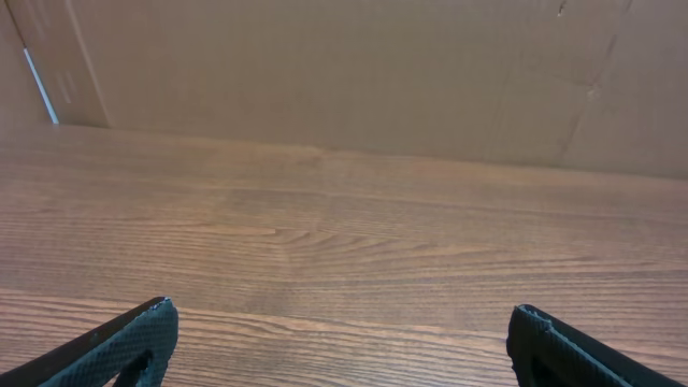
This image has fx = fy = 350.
The 3D distance between the point at (177, 163) and the cardboard wall at (376, 75) comes to 0.336m.
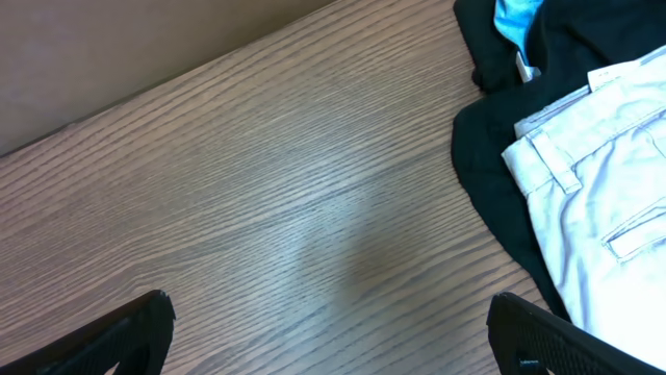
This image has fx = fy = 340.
The 3D distance between the blue cloth at (515, 16) and the point at (278, 164) comes to 0.239m.
